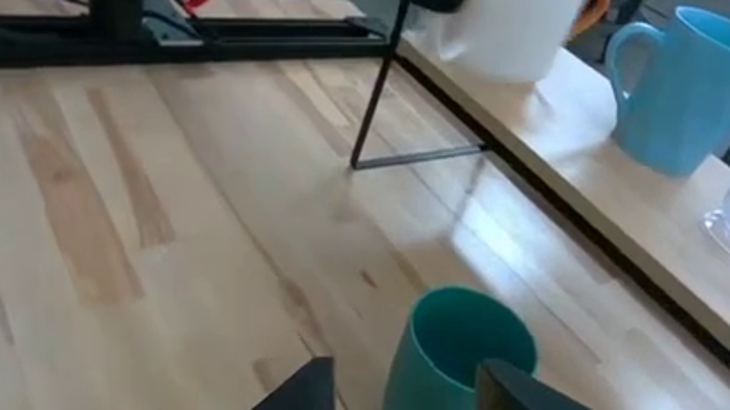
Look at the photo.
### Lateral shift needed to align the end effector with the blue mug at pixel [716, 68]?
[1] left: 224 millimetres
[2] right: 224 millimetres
[2]

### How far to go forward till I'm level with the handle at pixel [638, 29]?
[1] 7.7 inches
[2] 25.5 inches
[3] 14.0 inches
[3]

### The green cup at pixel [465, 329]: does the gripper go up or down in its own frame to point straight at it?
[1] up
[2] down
[2]

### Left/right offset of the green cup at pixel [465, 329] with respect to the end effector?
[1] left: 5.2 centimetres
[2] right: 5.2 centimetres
[2]

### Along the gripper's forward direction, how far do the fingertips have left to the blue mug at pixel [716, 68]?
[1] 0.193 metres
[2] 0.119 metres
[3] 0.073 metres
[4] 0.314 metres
[4]

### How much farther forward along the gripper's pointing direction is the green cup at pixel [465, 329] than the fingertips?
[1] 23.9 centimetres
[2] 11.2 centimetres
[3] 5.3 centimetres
[1]

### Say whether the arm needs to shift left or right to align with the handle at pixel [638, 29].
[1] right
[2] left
[1]

